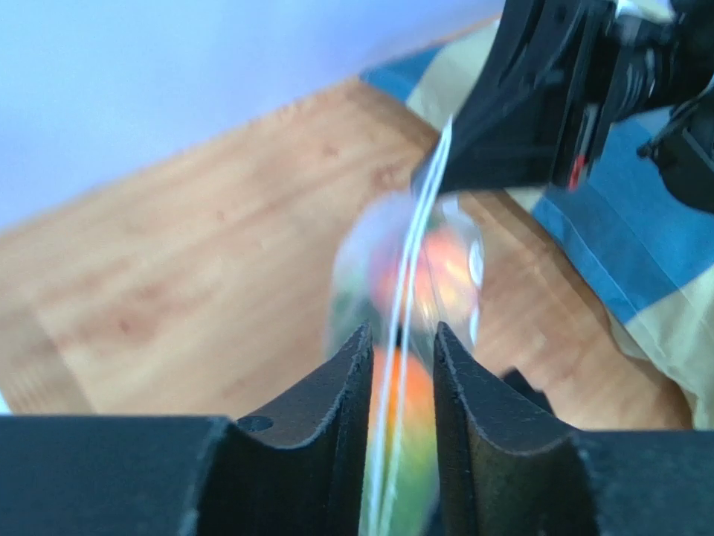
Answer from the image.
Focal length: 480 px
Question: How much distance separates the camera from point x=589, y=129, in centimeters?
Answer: 25.4

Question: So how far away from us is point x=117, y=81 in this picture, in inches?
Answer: 17.6

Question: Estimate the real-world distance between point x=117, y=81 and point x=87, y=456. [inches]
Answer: 19.2

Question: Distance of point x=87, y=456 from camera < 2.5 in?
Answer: Yes

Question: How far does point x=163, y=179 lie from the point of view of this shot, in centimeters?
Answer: 54.1

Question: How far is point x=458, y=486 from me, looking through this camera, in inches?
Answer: 3.4

